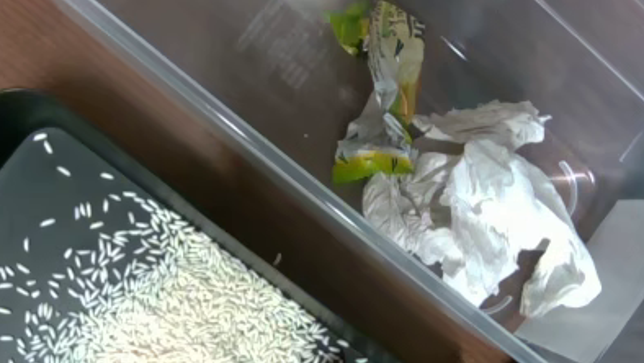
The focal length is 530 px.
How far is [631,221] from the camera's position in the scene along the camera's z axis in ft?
0.906

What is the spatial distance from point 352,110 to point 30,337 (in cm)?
19.5

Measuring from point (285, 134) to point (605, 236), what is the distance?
0.173 metres

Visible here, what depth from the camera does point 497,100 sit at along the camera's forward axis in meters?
0.301

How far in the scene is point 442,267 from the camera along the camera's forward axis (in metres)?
0.251

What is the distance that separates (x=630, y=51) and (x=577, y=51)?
21 mm

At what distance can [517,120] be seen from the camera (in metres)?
0.255

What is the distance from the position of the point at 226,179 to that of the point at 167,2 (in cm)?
9.1

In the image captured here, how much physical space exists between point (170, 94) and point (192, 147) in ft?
0.094

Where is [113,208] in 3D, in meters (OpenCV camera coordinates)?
(-0.102, 0.013, 0.249)

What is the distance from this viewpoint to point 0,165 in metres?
0.238

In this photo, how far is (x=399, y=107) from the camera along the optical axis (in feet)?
0.782

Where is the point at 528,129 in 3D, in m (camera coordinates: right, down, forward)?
(0.094, -0.023, 0.256)

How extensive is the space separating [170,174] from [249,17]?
8.8 centimetres

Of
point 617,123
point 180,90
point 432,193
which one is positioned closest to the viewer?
point 180,90

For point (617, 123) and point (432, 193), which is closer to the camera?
point (432, 193)

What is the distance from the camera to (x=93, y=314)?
0.798 ft

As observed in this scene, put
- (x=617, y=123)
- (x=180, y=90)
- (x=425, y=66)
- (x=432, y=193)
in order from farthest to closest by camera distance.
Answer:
(x=425, y=66) > (x=617, y=123) > (x=432, y=193) > (x=180, y=90)

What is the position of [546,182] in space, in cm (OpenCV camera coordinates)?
(10.2, 0.1, 25.4)

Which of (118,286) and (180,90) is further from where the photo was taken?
(118,286)

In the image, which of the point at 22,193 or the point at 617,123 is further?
the point at 617,123

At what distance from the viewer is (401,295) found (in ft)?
0.929

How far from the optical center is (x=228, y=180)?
0.876 feet
